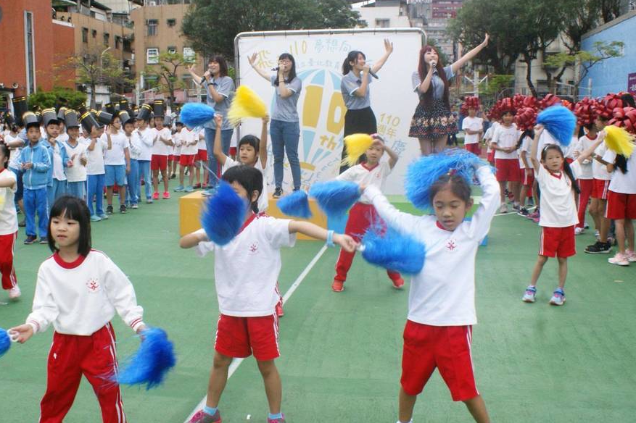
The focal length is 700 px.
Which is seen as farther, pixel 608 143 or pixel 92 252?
pixel 608 143

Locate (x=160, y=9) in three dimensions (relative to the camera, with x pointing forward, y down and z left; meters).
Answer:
(62.46, -18.24, 14.22)

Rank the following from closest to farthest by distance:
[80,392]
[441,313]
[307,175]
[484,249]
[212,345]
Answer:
[441,313]
[80,392]
[212,345]
[484,249]
[307,175]

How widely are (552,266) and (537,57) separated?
147ft

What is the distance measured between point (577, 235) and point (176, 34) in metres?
57.8

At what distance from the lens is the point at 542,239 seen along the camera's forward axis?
646 centimetres

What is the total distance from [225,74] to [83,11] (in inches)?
2073

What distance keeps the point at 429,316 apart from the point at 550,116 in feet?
8.95

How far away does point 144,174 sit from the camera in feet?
44.2

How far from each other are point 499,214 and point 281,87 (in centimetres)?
518

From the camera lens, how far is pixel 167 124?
16.8m

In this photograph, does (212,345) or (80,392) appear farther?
(212,345)

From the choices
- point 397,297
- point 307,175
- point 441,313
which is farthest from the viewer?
point 307,175

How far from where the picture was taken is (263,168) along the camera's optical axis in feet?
27.9

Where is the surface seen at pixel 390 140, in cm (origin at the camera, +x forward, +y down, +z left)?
(1036, -104, -106)

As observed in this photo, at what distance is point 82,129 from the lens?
1181 cm

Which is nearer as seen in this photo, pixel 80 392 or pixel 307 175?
pixel 80 392

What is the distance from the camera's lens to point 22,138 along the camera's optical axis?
11.1 m

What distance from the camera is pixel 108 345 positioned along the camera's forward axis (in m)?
3.46

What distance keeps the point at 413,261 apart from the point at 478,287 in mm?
3925

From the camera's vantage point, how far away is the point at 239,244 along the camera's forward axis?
11.7 feet

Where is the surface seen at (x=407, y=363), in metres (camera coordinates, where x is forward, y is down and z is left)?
(3.47, 0.75, -0.44)

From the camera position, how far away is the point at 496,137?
12.0m
